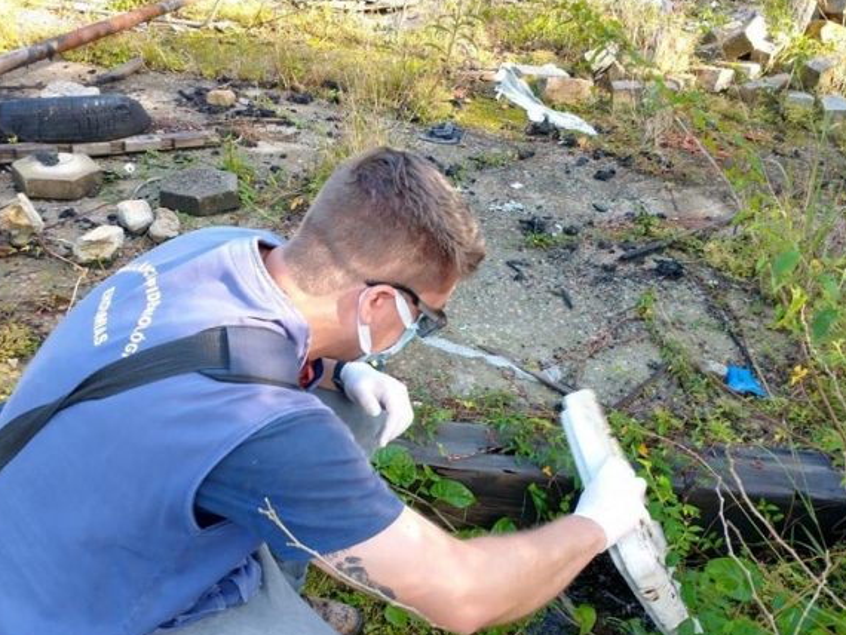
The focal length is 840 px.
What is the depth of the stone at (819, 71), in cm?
652.0
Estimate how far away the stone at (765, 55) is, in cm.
704.7
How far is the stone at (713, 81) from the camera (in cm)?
652.3
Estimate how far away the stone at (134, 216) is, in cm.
401.6
